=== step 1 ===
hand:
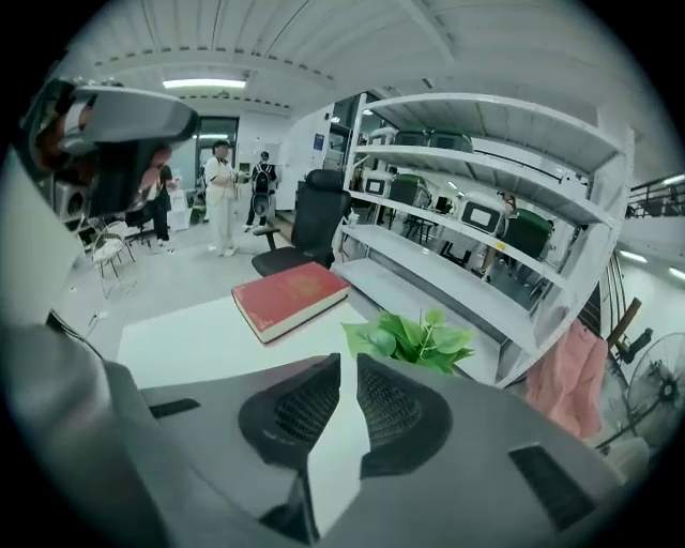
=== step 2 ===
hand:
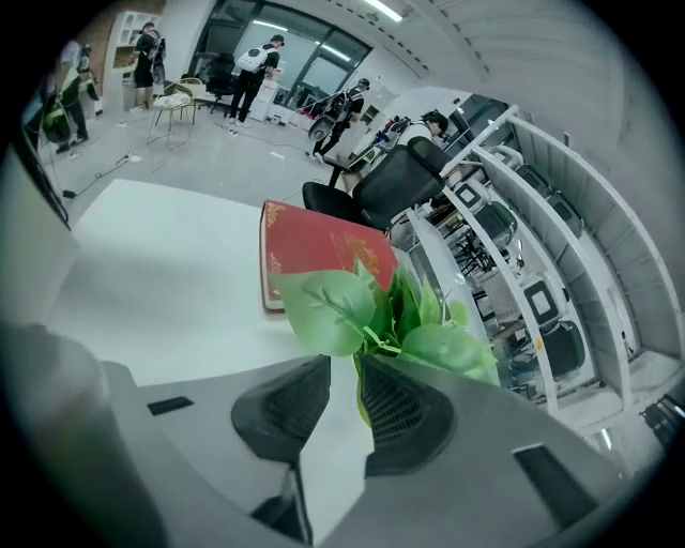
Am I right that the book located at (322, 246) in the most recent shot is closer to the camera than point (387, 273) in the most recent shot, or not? yes
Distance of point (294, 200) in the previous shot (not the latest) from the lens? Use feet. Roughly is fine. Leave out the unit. 14
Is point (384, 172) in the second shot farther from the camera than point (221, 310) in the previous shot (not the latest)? yes
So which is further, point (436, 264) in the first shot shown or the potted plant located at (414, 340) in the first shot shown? point (436, 264) in the first shot shown
